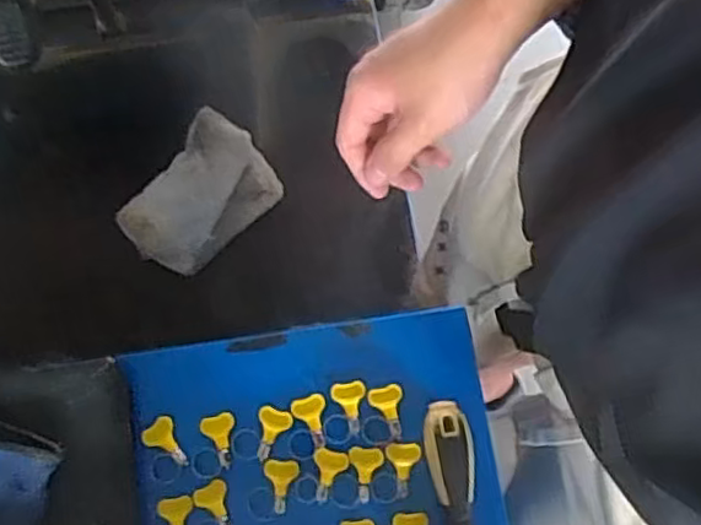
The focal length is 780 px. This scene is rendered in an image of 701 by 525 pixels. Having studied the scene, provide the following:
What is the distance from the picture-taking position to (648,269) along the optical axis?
334 millimetres

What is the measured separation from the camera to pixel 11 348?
2.968 feet

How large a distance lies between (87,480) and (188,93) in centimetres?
60.0

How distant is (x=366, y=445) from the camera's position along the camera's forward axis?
0.561 meters

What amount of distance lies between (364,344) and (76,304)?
0.490 meters

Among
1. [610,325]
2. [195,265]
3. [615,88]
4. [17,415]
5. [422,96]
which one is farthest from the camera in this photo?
[195,265]

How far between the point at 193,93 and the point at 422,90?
0.609m

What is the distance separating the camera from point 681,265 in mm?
313

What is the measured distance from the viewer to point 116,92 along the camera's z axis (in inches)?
38.67

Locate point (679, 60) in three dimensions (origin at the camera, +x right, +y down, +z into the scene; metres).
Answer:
(0.120, -0.074, 0.298)

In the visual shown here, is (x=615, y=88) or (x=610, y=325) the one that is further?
(x=610, y=325)

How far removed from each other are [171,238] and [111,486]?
41.6cm

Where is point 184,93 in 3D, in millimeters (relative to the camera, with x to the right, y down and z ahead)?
(-212, -216, 988)

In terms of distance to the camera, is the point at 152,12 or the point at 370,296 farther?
the point at 152,12

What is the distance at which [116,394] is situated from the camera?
53.3 cm

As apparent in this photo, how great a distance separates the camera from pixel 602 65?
0.355 meters

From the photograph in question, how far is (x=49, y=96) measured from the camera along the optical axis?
965 millimetres

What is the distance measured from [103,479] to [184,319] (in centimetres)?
43.5

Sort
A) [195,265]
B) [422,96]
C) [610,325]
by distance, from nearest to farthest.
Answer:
[610,325], [422,96], [195,265]

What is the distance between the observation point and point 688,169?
0.298m

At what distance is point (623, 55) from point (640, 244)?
0.260 feet

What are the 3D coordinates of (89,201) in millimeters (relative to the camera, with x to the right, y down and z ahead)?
(-329, -77, 962)

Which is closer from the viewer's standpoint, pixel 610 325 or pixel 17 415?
pixel 610 325
